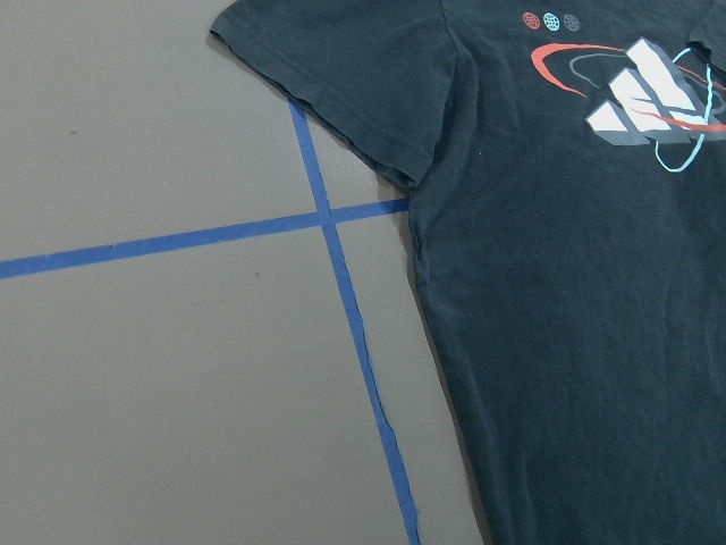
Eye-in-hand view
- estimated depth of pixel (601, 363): 38cm
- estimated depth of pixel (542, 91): 45cm
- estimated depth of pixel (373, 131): 38cm
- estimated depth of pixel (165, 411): 29cm
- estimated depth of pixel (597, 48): 48cm
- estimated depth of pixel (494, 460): 34cm
